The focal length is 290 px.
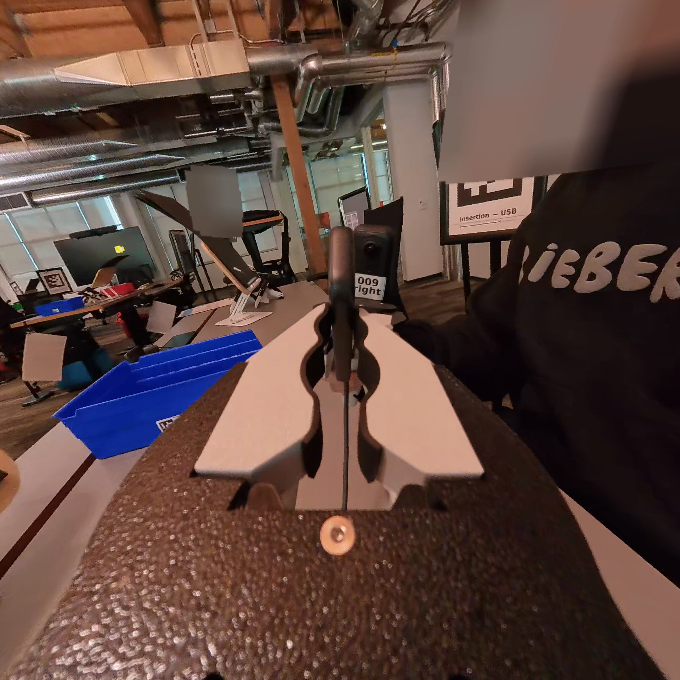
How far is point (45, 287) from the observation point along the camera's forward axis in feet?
11.067

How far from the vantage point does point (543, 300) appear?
0.370 m

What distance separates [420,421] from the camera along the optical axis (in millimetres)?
76

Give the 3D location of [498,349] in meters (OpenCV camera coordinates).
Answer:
(0.248, 0.015, 0.448)

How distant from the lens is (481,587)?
0.044 metres

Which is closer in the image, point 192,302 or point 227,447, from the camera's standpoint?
point 227,447

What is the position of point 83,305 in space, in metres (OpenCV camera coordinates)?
(-2.548, -0.346, 2.833)

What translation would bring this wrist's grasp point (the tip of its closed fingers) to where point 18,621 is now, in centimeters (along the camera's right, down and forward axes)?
(-29.7, 27.5, 11.1)

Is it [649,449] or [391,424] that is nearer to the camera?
[391,424]

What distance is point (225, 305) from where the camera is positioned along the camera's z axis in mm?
1641

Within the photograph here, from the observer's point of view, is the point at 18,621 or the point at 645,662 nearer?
the point at 645,662

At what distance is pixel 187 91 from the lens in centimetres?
297.1

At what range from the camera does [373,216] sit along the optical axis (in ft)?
4.997

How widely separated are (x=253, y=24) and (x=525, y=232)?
4490 millimetres

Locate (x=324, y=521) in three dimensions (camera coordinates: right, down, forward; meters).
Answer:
(-0.003, 0.033, 0.052)

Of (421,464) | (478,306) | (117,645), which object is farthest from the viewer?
(478,306)

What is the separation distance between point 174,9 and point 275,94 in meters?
1.158

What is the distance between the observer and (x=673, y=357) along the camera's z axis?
0.252m

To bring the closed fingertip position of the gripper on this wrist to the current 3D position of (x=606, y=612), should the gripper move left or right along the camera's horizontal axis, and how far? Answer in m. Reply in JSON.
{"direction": "right", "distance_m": 0.042}

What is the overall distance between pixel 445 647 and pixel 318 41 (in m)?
4.733

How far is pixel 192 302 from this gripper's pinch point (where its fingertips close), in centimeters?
542.3

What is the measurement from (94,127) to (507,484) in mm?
7030

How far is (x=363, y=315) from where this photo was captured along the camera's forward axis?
12.6 centimetres

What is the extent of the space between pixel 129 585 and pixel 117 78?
13.497 feet

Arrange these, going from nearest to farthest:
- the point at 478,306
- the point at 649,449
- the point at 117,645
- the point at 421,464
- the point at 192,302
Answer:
the point at 117,645
the point at 421,464
the point at 649,449
the point at 478,306
the point at 192,302

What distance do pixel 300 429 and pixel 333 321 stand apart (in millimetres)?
68

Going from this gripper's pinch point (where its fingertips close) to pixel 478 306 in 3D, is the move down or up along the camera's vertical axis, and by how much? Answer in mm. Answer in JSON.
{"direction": "up", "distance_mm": 42}
